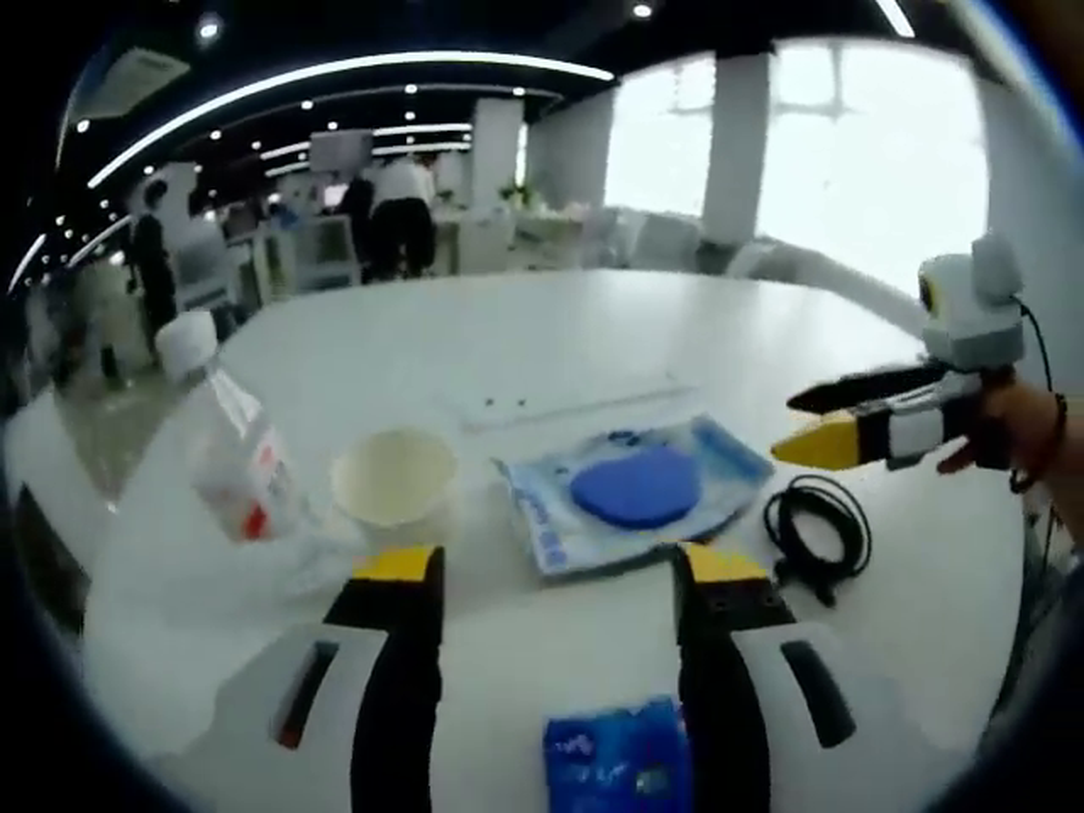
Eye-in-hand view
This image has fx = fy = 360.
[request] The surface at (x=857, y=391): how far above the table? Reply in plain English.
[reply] It's 12.9 centimeters up.
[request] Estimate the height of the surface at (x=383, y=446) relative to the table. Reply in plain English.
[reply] It's 7.7 centimeters up.
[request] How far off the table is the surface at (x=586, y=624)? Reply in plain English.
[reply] Its height is 0.0 centimeters.
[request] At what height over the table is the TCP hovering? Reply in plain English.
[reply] I'd estimate 9.7 centimeters.
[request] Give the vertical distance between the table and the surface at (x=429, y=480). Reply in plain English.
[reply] It's 7.5 centimeters up.
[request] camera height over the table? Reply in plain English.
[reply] It's 20.6 centimeters up.
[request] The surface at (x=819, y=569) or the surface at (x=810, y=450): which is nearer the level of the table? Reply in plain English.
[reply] It's the surface at (x=819, y=569).
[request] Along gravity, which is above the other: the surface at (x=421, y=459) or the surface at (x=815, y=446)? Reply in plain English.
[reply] It's the surface at (x=815, y=446).
